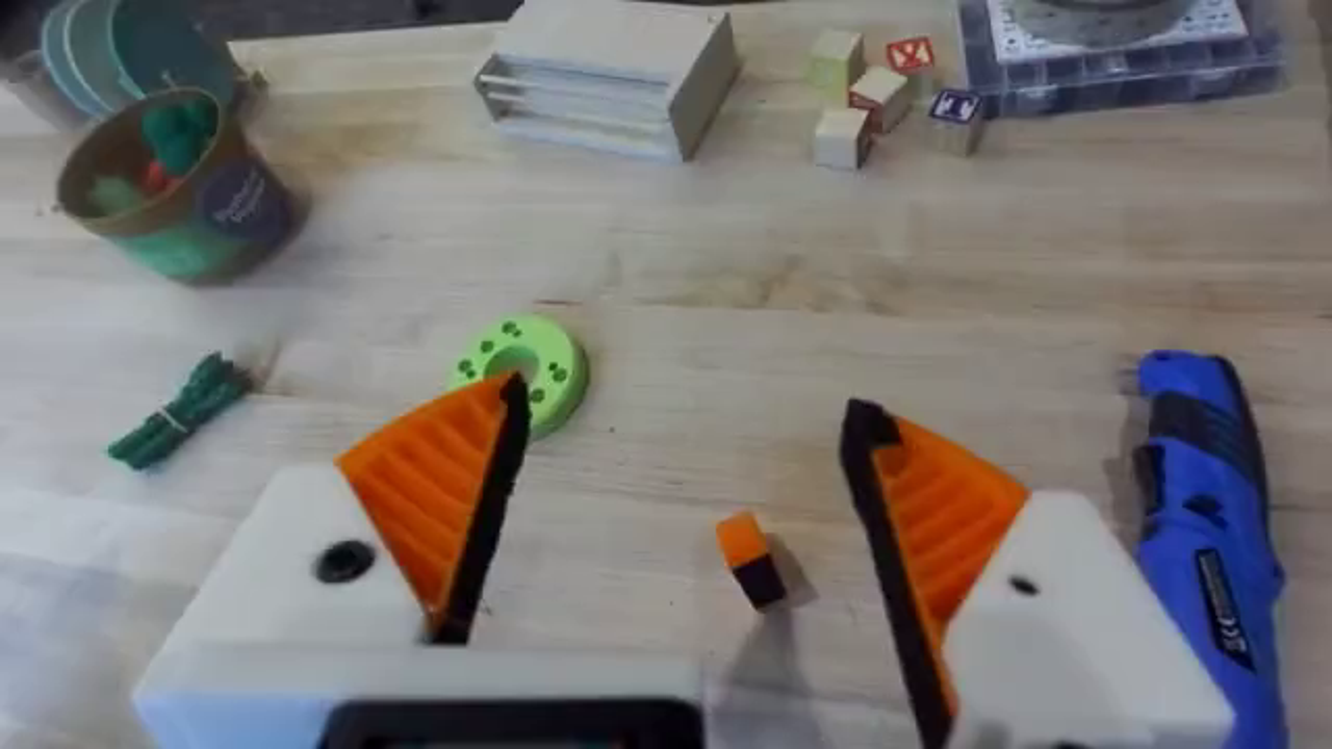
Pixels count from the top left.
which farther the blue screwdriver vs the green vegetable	the green vegetable
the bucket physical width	118 mm
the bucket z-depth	539 mm
